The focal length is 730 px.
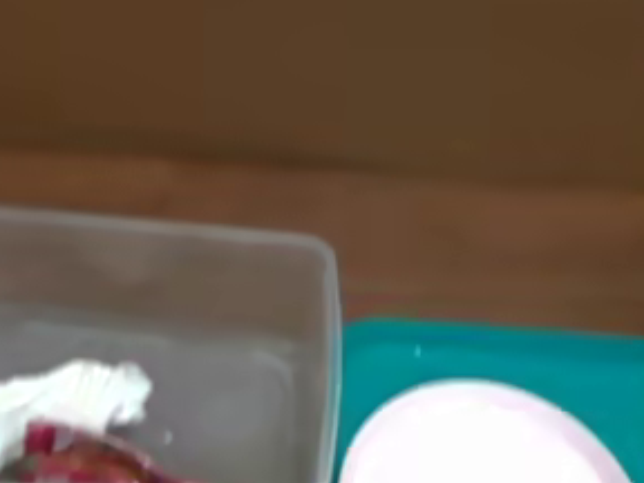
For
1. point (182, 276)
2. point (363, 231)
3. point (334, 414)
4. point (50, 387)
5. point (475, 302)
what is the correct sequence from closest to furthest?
point (334, 414), point (50, 387), point (182, 276), point (475, 302), point (363, 231)

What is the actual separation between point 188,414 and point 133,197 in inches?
9.16

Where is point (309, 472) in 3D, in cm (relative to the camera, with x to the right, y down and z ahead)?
(-0.6, 11.9, 37.3)

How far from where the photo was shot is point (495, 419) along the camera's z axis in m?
0.484

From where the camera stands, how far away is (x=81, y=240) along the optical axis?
46.0 centimetres

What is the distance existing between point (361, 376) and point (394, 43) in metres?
0.280

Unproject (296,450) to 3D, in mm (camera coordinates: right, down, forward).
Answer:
(-16, 129, 449)

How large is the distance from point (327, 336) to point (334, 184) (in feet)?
0.923

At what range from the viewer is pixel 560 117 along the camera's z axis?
0.656 meters

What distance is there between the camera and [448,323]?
536 mm

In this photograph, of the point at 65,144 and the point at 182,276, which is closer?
the point at 182,276

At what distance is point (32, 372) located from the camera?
0.484 meters

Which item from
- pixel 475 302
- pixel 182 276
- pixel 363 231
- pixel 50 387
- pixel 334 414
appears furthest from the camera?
pixel 363 231

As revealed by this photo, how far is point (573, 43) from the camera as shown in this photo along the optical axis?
0.607 meters

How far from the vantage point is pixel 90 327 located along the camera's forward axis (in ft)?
1.685

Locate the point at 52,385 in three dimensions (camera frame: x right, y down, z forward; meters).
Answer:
(-0.161, 0.086, 0.439)

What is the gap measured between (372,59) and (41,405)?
0.376m

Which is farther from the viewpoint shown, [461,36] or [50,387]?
[461,36]

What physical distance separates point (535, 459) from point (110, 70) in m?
0.458

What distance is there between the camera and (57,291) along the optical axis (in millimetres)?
494

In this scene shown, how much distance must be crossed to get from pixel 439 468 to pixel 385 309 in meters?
0.143

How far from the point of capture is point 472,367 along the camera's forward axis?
0.527m
